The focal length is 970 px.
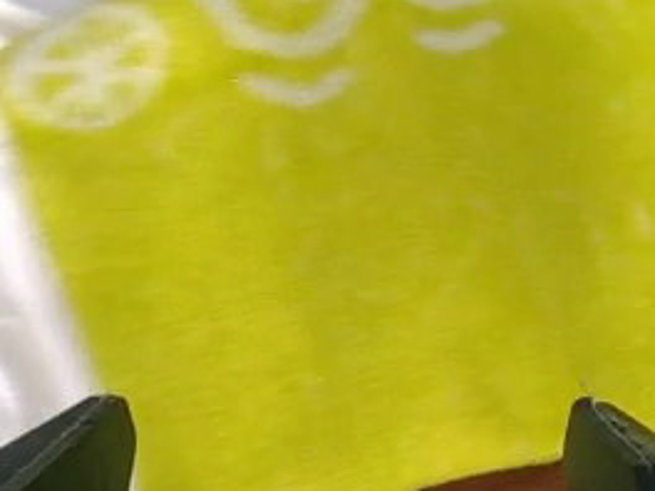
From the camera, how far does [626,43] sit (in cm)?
20.2

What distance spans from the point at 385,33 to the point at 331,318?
2.49 inches

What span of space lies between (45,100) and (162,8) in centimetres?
3.1

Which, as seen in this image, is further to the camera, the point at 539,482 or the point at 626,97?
the point at 539,482

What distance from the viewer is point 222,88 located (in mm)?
211

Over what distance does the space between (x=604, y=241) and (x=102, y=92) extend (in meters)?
0.112

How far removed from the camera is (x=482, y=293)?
215 mm

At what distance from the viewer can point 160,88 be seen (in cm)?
21.1

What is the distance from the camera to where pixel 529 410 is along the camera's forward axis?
218 mm

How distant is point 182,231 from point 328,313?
0.037 m

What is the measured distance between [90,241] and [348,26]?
2.84 inches

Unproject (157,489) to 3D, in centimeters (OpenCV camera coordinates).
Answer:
(-3.7, 5.4, 21.3)

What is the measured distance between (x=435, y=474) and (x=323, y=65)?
9.7cm

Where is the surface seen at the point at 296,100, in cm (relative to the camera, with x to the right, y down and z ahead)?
(-0.6, -3.1, 21.2)

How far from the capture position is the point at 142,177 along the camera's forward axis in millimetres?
212

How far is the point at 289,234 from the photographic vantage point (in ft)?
0.709

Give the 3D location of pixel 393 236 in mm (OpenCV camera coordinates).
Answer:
(15, -2, 215)

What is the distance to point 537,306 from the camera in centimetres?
21.3

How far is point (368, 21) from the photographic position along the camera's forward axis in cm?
21.0
